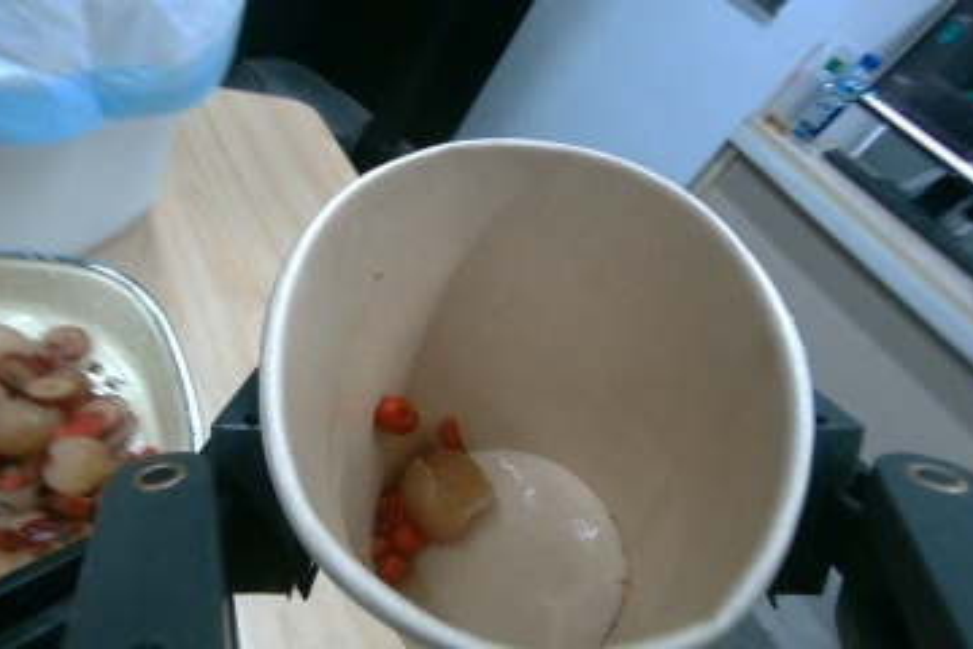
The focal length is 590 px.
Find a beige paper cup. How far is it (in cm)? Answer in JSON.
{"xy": [517, 285], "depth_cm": 12.1}
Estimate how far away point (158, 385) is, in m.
0.244
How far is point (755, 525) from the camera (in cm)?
6.8
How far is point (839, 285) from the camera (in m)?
1.191
